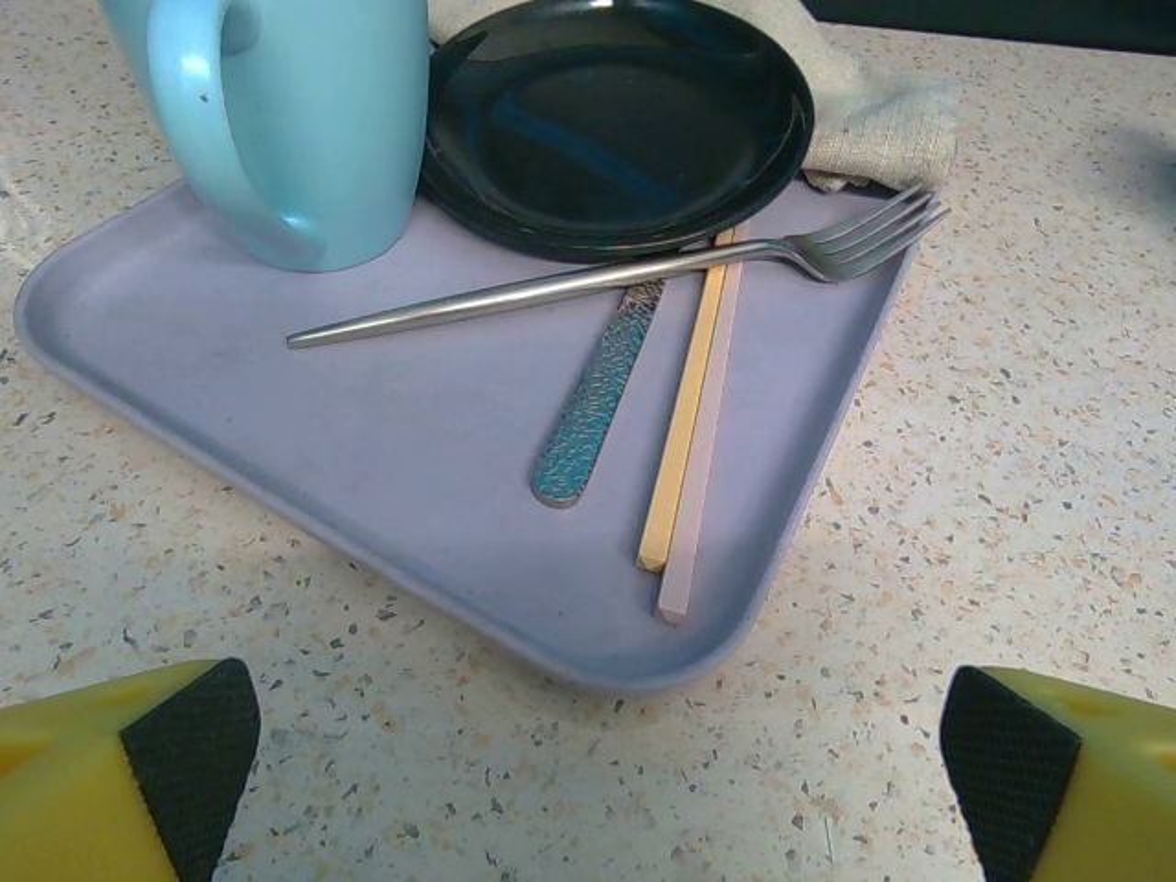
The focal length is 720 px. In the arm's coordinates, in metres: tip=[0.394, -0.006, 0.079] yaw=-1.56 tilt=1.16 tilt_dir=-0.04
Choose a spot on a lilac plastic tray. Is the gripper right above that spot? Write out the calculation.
Lilac plastic tray: pixel (368, 478)
Spot straight below the gripper: (558, 816)
Offset right in the image ≈ -0.053 m
Offset up in the image ≈ 0.076 m
Image right, in the arm's axes = (cos(yaw), sin(yaw)) = (cos(-1.56), sin(-1.56)) = (0.011, -1.000)
Image up, in the arm's axes = (-sin(yaw), cos(yaw)) = (1.000, 0.011)
Move = offset right * image right + offset up * image up = -0.053 * (0.011, -1.000) + 0.076 * (1.000, 0.011) = (0.075, 0.054) m
Goal = tip + move = (0.394, -0.006) + (0.075, 0.054) = (0.469, 0.048) m
Length of the move = sqrt(0.075^2 + 0.054^2) = 0.092 m
Lined up (within 0.02 m)? 0.092 >= 0.02, so no
